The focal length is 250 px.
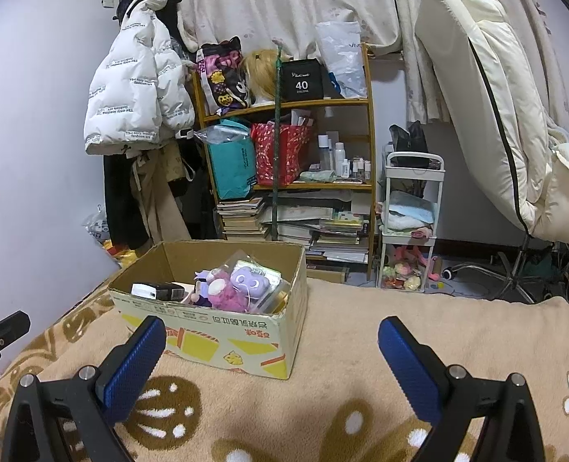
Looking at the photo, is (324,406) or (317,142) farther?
(317,142)

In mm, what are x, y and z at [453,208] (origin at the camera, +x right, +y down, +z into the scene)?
(849, -126, 1068)

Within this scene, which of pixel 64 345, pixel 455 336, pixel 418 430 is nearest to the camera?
pixel 418 430

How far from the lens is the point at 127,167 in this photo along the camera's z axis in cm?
92.0

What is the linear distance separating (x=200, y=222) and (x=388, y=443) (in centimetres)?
121.4

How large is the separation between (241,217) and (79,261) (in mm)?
879

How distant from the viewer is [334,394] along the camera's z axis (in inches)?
9.58

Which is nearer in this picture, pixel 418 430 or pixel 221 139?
pixel 418 430

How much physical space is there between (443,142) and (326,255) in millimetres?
763

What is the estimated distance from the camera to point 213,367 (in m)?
0.29

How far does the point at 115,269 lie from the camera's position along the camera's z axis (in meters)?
1.19

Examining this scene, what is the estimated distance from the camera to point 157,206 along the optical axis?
3.498 ft

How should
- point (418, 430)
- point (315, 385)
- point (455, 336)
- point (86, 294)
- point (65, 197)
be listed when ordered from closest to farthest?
1. point (418, 430)
2. point (315, 385)
3. point (455, 336)
4. point (65, 197)
5. point (86, 294)

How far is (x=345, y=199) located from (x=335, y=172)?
12.0 cm

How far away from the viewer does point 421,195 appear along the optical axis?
93.8 cm

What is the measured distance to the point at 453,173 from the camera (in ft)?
3.25

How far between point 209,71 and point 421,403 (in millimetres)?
1076

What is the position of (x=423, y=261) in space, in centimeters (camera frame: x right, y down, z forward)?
(65.1, 13.4, 105.0)

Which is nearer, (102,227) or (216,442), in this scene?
(216,442)

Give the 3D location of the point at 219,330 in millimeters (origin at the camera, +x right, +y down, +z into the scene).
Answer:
(-68, 104, 245)

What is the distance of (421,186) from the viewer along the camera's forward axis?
36.36 inches

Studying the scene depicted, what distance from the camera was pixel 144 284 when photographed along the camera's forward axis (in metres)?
0.28

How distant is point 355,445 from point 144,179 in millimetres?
1138
